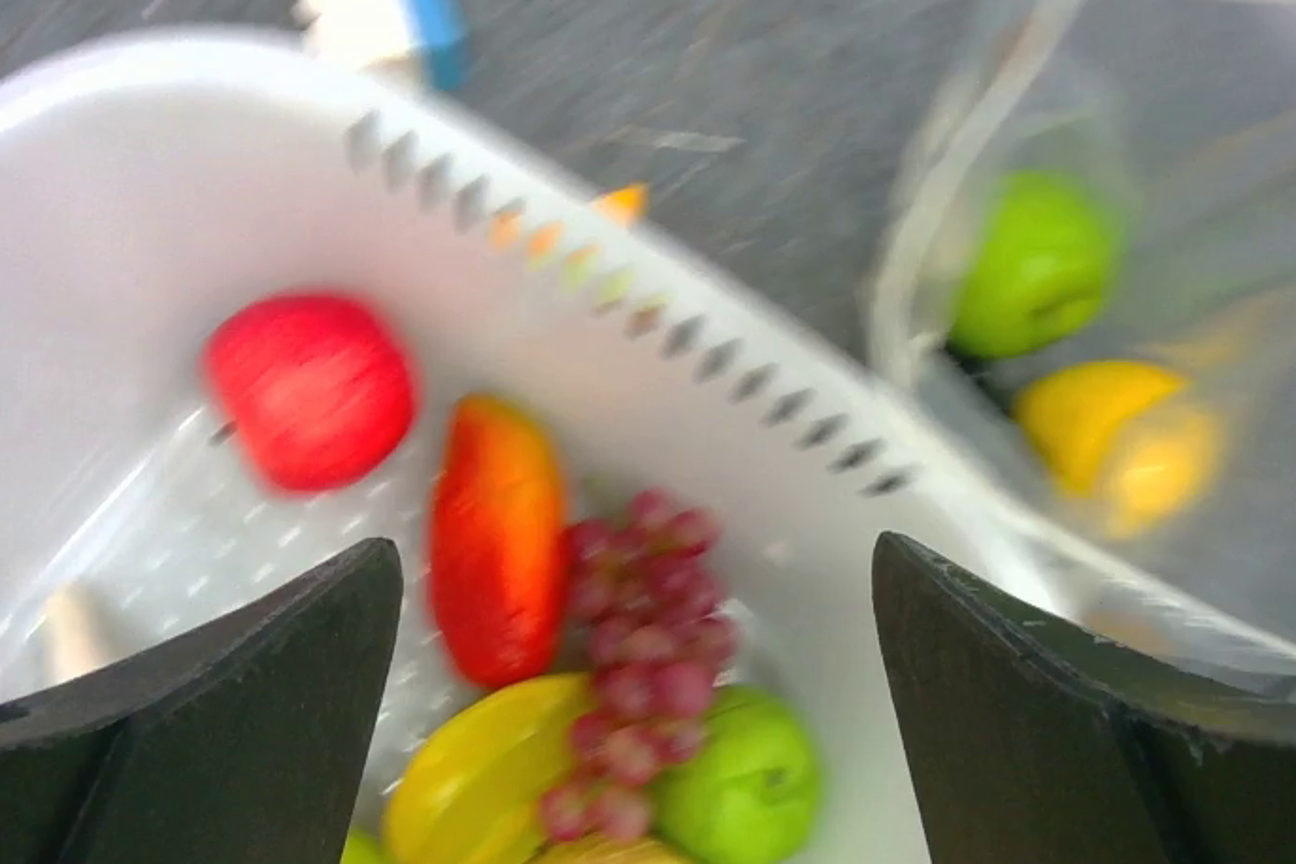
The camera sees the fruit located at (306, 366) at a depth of 0.276 m.
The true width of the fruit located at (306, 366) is 0.063 m.
